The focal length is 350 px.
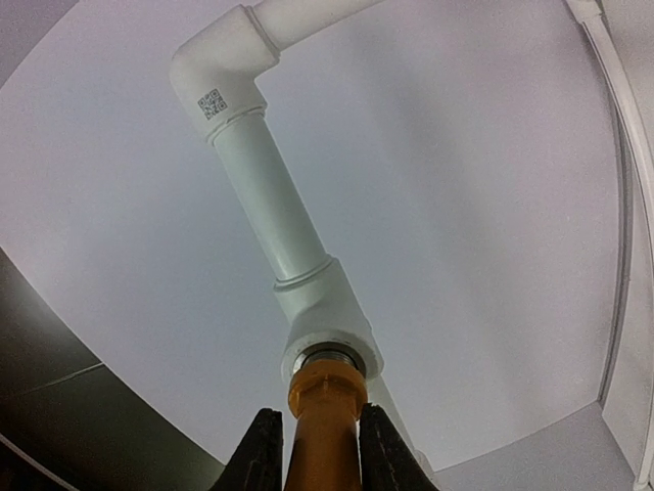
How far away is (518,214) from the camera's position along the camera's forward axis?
420 millimetres

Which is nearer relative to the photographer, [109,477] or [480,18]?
[480,18]

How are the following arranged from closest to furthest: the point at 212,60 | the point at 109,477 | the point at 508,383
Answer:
the point at 212,60
the point at 508,383
the point at 109,477

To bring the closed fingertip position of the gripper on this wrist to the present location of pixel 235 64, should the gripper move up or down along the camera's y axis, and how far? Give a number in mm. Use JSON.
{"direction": "up", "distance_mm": 123}

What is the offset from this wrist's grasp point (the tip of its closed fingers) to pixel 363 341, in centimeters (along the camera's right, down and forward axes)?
(1.4, -1.5, 3.5)

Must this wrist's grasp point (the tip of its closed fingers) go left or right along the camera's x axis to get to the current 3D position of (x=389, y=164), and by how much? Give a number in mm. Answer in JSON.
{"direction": "right", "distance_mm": 78}

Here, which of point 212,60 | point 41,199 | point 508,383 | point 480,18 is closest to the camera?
point 212,60

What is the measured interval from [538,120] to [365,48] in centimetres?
23.0

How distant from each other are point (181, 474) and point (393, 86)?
1098 millimetres

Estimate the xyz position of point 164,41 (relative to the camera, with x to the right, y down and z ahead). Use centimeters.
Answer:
(-17.0, -22.3, 31.4)

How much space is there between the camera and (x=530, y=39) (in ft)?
1.020

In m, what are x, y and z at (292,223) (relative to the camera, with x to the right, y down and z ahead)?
(-0.011, -0.009, 0.140)

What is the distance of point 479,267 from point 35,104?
0.646 metres

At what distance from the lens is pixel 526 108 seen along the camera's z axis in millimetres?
352

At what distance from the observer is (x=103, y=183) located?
39.0 cm

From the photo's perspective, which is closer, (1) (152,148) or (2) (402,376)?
(1) (152,148)

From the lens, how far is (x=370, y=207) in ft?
1.359

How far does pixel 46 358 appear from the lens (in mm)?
626

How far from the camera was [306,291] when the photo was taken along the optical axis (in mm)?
141

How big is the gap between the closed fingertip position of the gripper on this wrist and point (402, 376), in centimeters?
52.0

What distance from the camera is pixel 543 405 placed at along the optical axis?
25.62 inches

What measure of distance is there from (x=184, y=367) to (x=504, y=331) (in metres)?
0.545

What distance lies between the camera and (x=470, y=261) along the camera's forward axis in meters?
0.453

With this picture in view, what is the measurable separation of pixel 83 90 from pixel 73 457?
1.243 m

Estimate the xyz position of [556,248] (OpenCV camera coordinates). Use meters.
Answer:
(0.354, 0.003, 0.446)

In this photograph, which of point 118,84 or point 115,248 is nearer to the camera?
point 118,84

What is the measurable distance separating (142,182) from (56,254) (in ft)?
0.700
